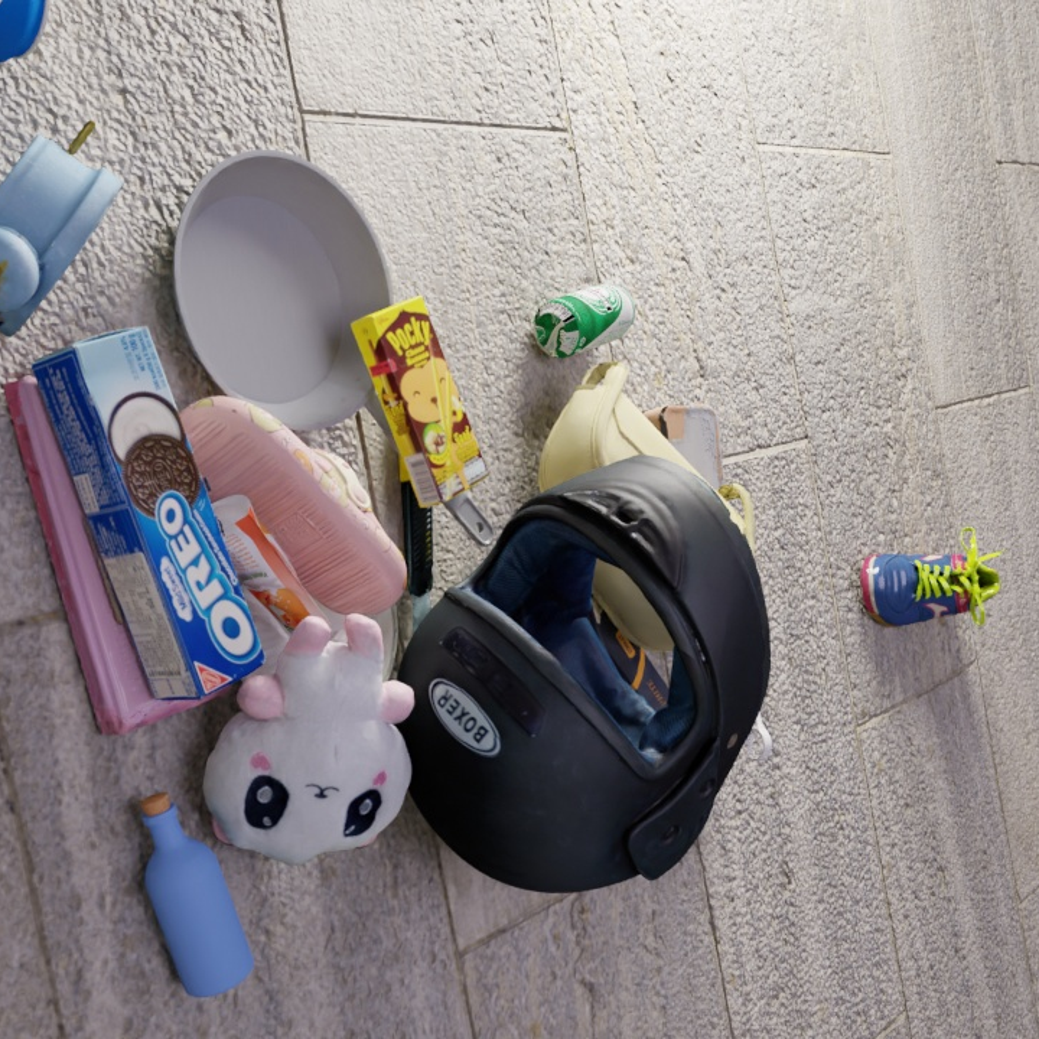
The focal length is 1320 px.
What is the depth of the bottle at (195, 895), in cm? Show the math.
Endpoints: (151, 795), (225, 992)
Actual size ≈ 13.6 cm
Size in the image = √((225 - 151)² + (992 - 795)²) = 210 px
Distance from the camera = focal length · actual size / size in the image = 1320 · 13.6 / 210 = 85.5 cm
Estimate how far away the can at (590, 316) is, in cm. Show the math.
Endpoints: (534, 337), (633, 302)
Actual size ≈ 9.4 cm
Size in the image = √((633 - 534)² + (337 - 302)²) = 105 px
Distance from the camera = focal length · actual size / size in the image = 1320 · 9.4 / 105 = 118.2 cm
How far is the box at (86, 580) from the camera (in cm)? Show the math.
Endpoints: (5, 383), (181, 711)
Actual size ≈ 23.9 cm
Size in the image = √((181 - 5)² + (711 - 383)²) = 372 px
Distance from the camera = focal length · actual size / size in the image = 1320 · 23.9 / 372 = 84.8 cm
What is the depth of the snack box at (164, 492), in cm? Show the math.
Endpoints: (86, 339), (213, 694)
Actual size ≈ 23.2 cm
Size in the image = √((213 - 86)² + (694 - 339)²) = 377 px
Distance from the camera = focal length · actual size / size in the image = 1320 · 23.2 / 377 = 81.2 cm
